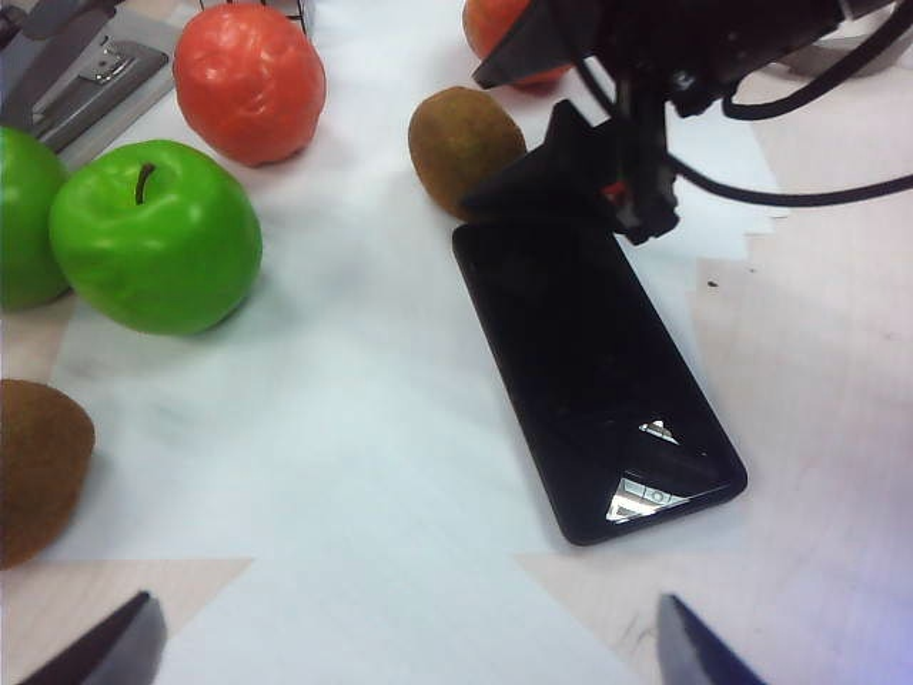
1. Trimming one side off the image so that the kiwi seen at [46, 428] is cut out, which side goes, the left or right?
Left
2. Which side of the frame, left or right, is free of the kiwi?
Right
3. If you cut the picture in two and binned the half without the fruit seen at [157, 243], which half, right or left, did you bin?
Right
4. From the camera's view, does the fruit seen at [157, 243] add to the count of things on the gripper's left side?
Yes
